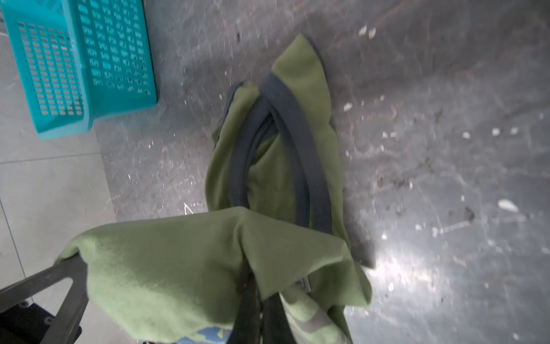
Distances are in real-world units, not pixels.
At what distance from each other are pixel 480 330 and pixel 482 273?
0.045 metres

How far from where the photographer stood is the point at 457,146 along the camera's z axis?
0.134 m

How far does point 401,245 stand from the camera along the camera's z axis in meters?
0.164

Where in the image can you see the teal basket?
[75,59]

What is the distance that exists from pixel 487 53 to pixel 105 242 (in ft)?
0.793

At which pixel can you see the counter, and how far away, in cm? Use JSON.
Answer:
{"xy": [446, 149], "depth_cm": 13.7}

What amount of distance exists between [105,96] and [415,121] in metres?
0.328

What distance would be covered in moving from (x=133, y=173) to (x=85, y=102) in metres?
0.218

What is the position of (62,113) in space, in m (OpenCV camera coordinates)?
(-0.446, -0.121, 0.425)

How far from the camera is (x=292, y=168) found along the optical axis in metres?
0.186

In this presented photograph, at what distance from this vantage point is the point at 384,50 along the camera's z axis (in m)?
0.144

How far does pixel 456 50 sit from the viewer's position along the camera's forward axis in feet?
0.409

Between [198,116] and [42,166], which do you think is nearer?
[198,116]

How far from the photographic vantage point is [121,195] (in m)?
0.461

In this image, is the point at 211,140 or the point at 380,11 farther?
the point at 211,140

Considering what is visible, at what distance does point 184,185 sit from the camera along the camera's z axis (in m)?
0.310

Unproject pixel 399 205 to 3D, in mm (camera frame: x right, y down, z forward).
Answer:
(111, 27, 159)

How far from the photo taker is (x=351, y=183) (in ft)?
0.578
